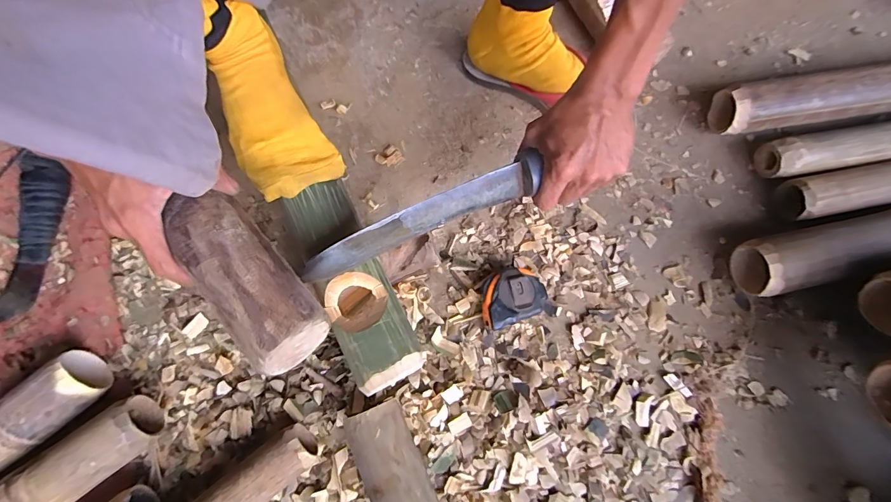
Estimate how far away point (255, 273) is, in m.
0.301
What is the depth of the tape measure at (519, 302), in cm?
44.3
